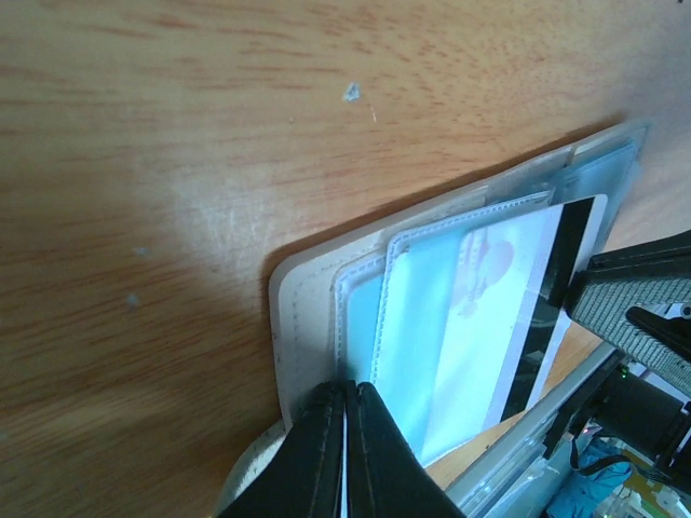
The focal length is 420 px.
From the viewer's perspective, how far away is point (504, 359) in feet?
0.47

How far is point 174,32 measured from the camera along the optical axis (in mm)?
46

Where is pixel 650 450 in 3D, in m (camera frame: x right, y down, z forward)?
(0.277, 0.175, 0.376)

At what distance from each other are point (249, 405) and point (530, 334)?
10.2 cm

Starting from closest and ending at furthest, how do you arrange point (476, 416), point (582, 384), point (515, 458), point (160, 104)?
point (160, 104), point (476, 416), point (515, 458), point (582, 384)

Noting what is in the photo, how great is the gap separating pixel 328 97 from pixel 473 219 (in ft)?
0.17

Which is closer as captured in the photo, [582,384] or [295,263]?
[295,263]

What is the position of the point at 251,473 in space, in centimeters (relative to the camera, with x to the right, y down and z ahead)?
(-1.9, 4.5, 8.6)

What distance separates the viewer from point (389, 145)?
76 millimetres

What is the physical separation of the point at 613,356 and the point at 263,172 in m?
0.46

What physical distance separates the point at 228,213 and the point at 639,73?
0.15 metres

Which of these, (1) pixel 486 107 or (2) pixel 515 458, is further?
(2) pixel 515 458

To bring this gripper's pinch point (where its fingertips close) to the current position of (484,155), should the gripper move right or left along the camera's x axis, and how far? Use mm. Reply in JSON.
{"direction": "right", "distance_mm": 33}

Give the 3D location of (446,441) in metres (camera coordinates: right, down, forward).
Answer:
(0.036, 0.065, 0.146)

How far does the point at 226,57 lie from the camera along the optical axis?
0.05 m

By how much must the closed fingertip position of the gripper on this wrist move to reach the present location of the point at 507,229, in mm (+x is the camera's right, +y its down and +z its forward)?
(42, -41, 12)

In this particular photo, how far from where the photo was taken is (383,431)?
69 mm

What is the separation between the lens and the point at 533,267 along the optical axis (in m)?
0.12

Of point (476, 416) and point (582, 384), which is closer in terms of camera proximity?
point (476, 416)

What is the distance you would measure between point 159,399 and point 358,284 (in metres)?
0.04

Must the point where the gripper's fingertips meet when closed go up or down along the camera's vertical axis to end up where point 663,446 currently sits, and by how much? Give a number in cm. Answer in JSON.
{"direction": "down", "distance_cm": 13.4}

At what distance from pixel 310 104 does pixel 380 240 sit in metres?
0.03

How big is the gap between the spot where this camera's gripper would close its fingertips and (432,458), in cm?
7.0

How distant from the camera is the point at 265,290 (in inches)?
2.84

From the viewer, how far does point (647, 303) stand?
118 mm

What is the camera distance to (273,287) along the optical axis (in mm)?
72

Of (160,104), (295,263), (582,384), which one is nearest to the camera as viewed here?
(160,104)
